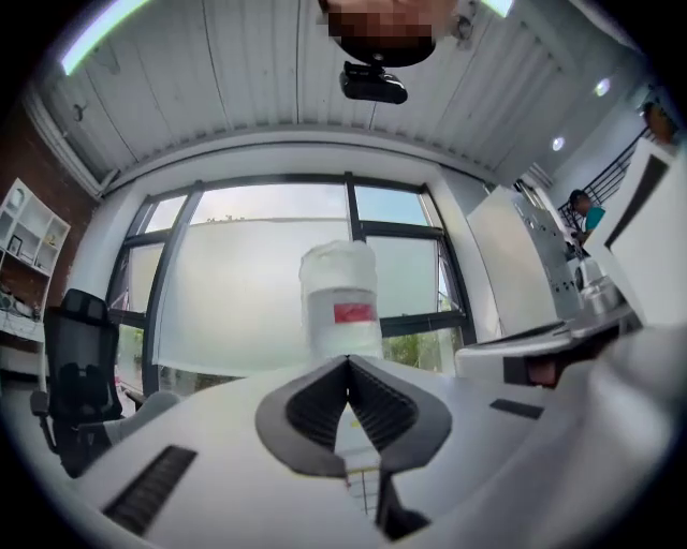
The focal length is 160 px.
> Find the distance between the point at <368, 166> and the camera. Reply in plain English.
The depth of the point at <368, 166> is 1.4 meters.
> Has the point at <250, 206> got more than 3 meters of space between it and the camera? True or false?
False.
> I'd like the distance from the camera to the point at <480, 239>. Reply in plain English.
The point at <480, 239> appears at a camera distance of 1.0 meters.
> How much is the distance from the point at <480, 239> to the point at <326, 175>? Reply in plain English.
The real-world distance between the point at <480, 239> and the point at <326, 175> is approximately 1.5 meters.
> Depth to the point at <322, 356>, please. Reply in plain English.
The distance between the lens and the point at <322, 356> is 0.4 meters.
